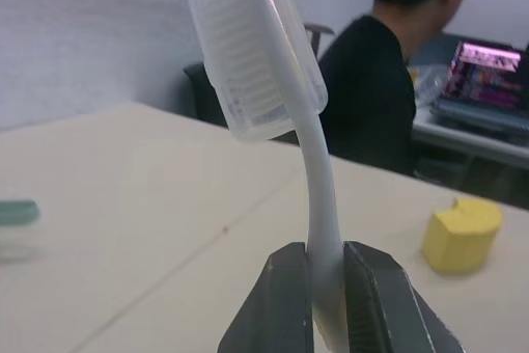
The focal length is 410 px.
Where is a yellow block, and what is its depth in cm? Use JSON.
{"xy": [461, 233], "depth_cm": 42.0}
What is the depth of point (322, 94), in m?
0.105
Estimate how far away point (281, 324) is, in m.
0.064
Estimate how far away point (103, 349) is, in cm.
29.3
